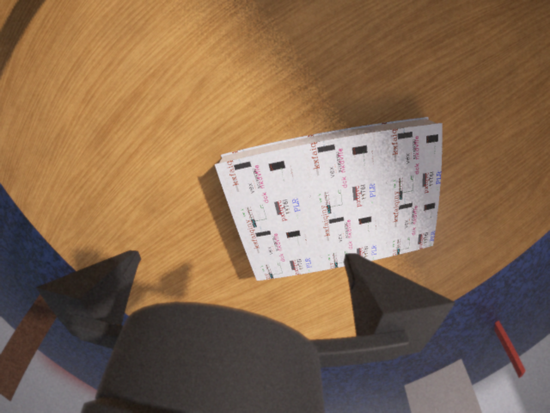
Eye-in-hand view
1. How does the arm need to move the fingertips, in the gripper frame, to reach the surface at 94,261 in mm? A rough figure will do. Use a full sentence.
Your fingertips get to the surface at 94,261 if you move the hand 248 mm to the left, 150 mm down and 140 mm forward.
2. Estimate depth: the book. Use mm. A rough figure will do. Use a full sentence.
The camera sees the book at a depth of 226 mm.
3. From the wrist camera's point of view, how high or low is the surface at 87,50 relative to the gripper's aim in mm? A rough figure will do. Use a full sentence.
In the end effector's frame, the surface at 87,50's up/down displacement from the approach line is 123 mm up.
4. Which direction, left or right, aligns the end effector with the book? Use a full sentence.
Relative to the end effector, the book falls on the right.
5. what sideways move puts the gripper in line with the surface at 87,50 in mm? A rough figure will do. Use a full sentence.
The side offset from the fingertips to the surface at 87,50 works out to 170 mm to the left.
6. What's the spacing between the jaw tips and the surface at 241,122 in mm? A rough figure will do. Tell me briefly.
Distance from the fingertips to the surface at 241,122: 144 mm.
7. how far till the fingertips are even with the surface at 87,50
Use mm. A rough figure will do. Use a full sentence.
The approach depth from the fingertips to the surface at 87,50 is about 143 mm.
